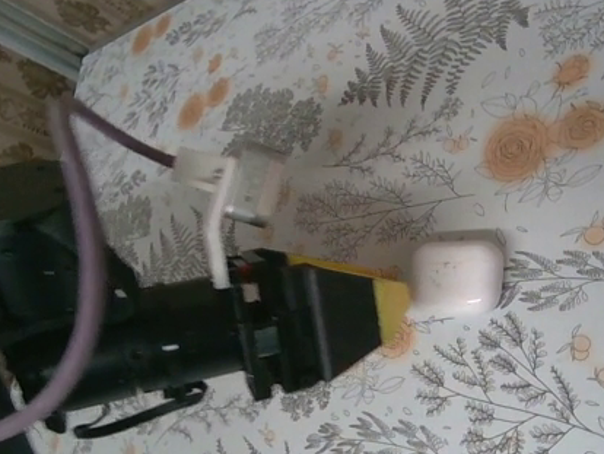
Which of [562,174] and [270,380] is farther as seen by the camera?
[562,174]

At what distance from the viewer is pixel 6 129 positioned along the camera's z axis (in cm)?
82.9

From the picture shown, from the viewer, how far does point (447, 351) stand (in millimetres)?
338

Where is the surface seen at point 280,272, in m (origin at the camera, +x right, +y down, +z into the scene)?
(-0.010, 0.023, 0.286)

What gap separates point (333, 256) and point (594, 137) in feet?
0.641

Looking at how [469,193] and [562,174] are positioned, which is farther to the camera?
[469,193]

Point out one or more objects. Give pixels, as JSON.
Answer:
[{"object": "mauve cable", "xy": [91, 270]}]

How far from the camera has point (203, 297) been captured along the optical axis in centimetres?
29.5

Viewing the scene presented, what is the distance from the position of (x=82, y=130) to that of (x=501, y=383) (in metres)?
0.646

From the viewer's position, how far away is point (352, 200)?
16.80 inches

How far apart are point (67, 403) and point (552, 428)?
245mm

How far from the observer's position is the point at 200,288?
300 millimetres

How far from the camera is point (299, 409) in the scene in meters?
0.403

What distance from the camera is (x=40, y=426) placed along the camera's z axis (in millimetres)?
641

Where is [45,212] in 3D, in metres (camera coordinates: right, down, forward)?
(-0.102, -0.005, 0.242)

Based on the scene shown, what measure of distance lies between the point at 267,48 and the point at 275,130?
9.3cm

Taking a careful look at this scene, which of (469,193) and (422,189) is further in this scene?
(422,189)

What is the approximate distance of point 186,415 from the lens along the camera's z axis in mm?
483
